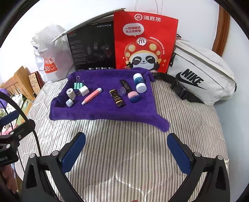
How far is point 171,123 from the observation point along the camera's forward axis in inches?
10.54

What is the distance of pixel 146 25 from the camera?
0.795ft

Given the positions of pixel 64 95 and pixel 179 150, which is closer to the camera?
pixel 179 150

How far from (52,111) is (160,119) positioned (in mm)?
347

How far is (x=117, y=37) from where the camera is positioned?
28.7 centimetres

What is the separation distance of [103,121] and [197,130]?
308mm

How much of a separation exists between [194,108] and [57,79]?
2.116ft

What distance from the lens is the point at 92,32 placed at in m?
0.273

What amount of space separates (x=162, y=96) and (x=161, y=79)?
10.4 cm

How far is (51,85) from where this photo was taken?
0.393 m

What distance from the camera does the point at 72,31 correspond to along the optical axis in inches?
10.03

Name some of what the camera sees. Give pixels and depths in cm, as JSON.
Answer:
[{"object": "white Nike pouch", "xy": [201, 74], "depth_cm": 26.5}, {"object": "purple towel", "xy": [96, 113], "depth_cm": 25.1}, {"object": "black tube", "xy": [125, 84], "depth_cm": 34.7}, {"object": "red panda bag", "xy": [145, 42], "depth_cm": 29.3}, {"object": "dark gold-lettered tube", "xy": [117, 98], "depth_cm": 30.8}, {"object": "blue-and-white bottle", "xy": [139, 83], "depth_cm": 31.9}]

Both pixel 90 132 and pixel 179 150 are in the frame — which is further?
pixel 90 132

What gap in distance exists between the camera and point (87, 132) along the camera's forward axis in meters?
0.252

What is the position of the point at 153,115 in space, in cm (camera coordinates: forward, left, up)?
(24.5, -7.1, -2.7)

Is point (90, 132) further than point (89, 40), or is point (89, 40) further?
point (89, 40)

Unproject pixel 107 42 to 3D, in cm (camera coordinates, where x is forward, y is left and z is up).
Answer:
(31.2, 7.5, 25.2)

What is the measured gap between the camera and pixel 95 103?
309 millimetres
